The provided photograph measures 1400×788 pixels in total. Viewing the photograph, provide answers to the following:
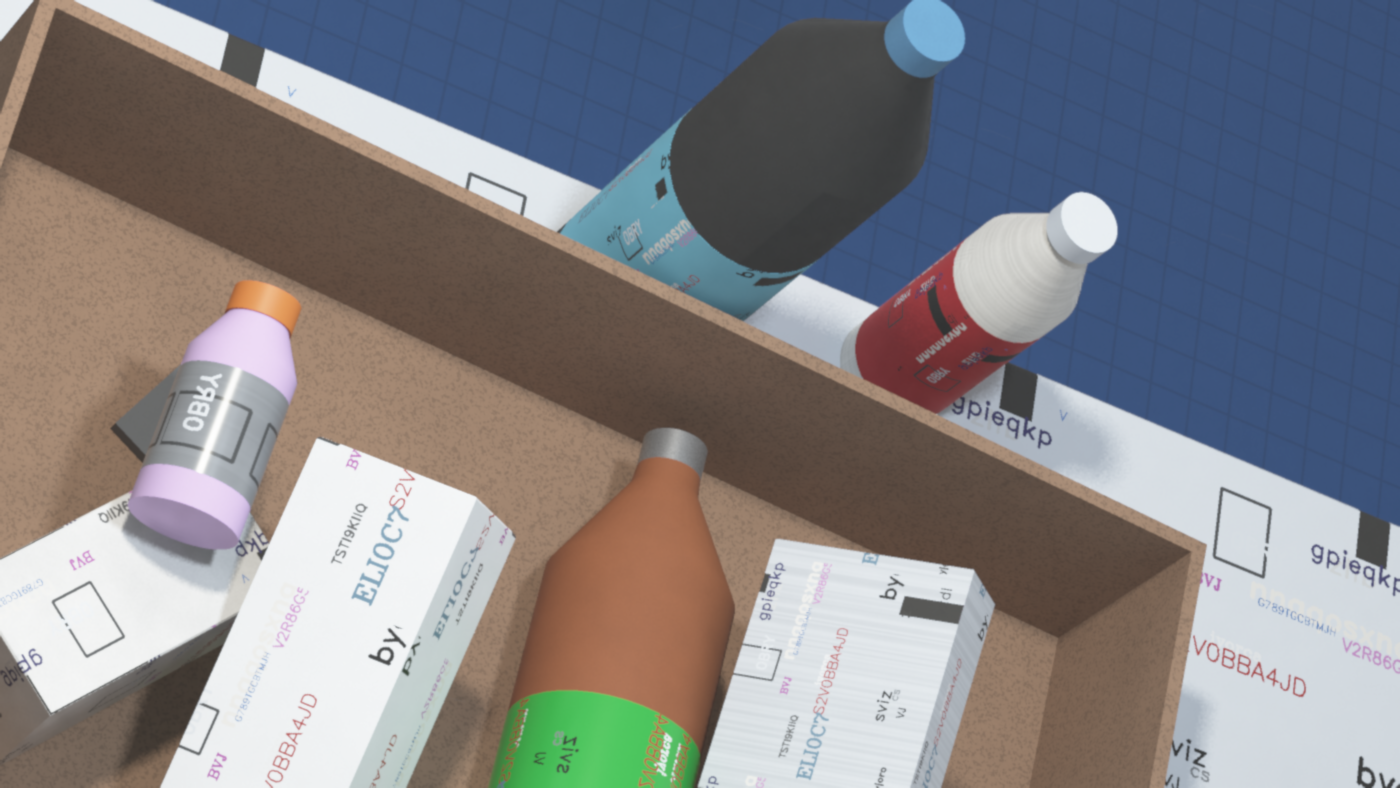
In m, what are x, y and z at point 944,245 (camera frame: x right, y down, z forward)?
(0.181, -0.110, 3.644)

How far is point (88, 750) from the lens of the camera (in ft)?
6.878

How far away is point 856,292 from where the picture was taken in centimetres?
358.7

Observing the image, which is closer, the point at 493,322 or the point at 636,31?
the point at 493,322

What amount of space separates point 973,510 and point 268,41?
49.26 inches

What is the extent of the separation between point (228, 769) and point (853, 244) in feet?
5.341

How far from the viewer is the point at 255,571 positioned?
6.832ft

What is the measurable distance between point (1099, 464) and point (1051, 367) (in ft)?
4.010

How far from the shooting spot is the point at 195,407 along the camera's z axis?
80.39 inches

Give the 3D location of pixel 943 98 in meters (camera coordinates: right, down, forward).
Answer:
(0.183, -0.222, 3.699)

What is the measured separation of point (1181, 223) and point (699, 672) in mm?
1664

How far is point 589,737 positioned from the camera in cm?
212.1

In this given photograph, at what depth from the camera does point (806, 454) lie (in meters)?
2.275

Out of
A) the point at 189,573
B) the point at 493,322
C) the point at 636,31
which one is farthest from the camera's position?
the point at 636,31

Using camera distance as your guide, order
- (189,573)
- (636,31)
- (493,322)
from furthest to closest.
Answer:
(636,31) > (493,322) > (189,573)

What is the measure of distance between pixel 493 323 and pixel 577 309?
46 millimetres

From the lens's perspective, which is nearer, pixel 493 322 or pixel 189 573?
pixel 189 573

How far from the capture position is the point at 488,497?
7.363ft

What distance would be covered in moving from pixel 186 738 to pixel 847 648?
301 mm

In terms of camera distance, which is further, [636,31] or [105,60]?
[636,31]

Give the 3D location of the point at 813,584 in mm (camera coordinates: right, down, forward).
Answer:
(50, 84, 2167)

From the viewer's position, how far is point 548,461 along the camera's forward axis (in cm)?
226.8

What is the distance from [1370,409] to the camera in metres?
3.784
